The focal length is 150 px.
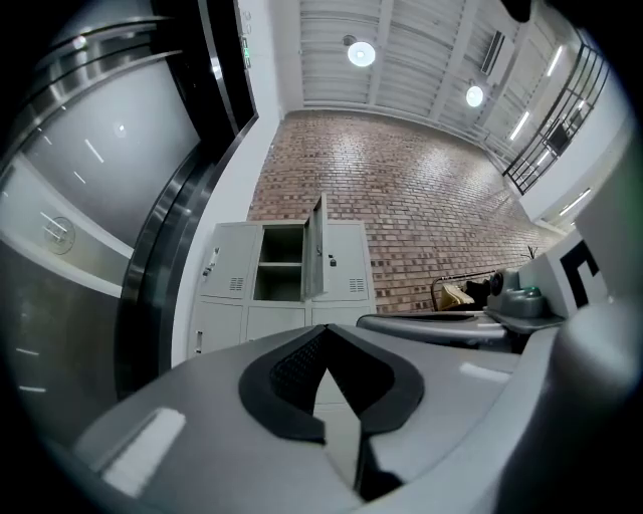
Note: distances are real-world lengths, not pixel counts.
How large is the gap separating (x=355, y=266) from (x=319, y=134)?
2.357 m

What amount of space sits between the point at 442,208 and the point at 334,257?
5.336 ft

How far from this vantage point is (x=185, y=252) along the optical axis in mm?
598

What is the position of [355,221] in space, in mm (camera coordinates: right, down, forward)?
(182, -191, 820)

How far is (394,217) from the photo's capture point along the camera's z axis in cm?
138.6

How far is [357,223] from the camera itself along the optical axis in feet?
2.679

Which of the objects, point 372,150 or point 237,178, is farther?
point 372,150

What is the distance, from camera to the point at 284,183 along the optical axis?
5.012ft

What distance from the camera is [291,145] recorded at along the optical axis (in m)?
1.859

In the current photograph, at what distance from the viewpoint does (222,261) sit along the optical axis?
0.732 meters

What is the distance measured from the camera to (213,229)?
0.831 m

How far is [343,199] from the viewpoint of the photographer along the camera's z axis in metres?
1.458

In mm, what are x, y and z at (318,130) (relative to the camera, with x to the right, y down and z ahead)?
(-54, -2074, 2078)

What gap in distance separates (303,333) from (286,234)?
0.821 m

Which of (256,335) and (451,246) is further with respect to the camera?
(451,246)

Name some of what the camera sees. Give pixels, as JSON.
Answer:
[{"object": "open door", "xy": [317, 245]}]

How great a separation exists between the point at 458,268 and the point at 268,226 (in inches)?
66.43

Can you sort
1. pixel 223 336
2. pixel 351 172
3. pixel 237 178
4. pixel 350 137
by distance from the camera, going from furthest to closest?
pixel 350 137 → pixel 351 172 → pixel 237 178 → pixel 223 336
